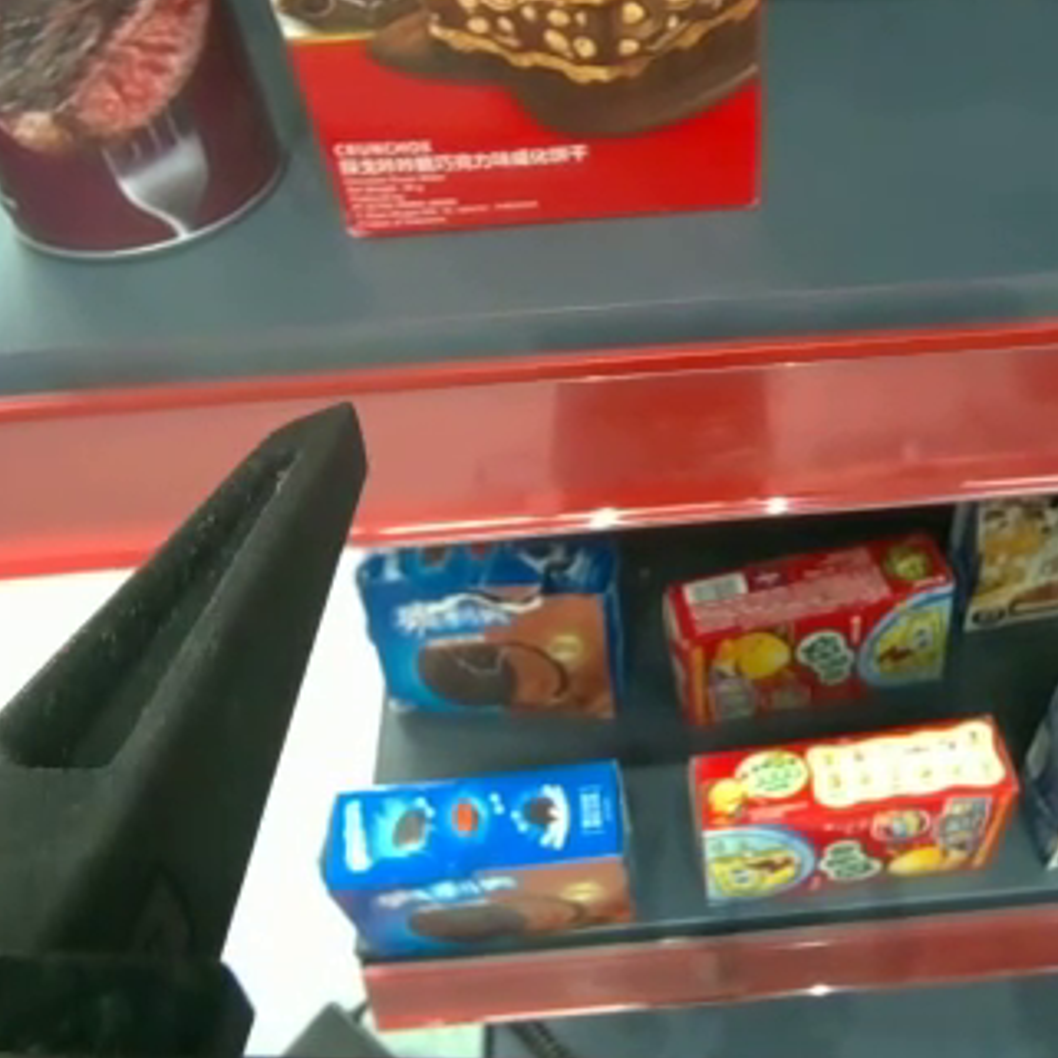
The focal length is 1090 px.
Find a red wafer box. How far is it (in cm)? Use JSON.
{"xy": [802, 631], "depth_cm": 46.6}
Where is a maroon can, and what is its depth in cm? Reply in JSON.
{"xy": [54, 4], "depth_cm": 18.5}
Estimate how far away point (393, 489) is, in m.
0.206
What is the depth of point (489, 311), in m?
0.200
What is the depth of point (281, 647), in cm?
10.2
